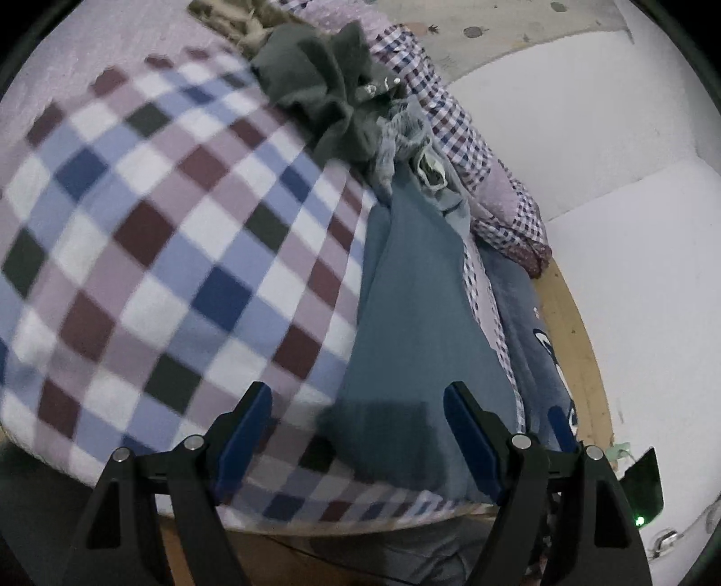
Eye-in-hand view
Question: Which of the point at (364, 205) and the checked bedspread at (171, 235) is at the front, depth-wise?
Answer: the checked bedspread at (171, 235)

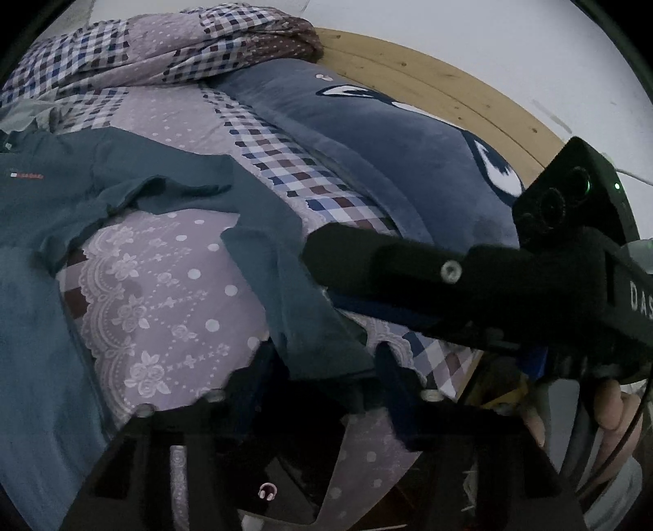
Question: Which of the lilac bedspread at (172, 286) and the navy plush pillow at (388, 155) is at the front, depth-wise?
Answer: the lilac bedspread

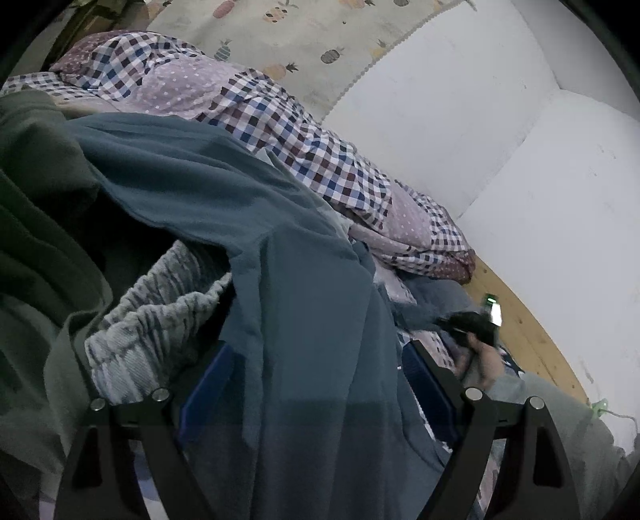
Question: Which of the point at (229, 78) and the teal garment at (303, 303) is at the front, depth-wise?
Answer: the teal garment at (303, 303)

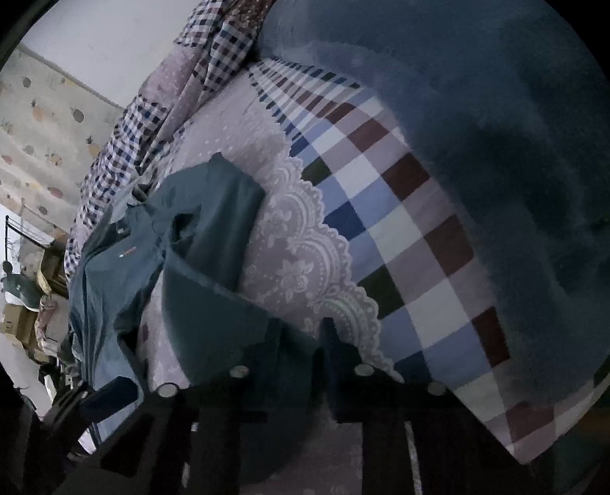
Question: Which of the point at (176, 132) and the teal shirt at (122, 274) is at the front, depth-wise?
Answer: the teal shirt at (122, 274)

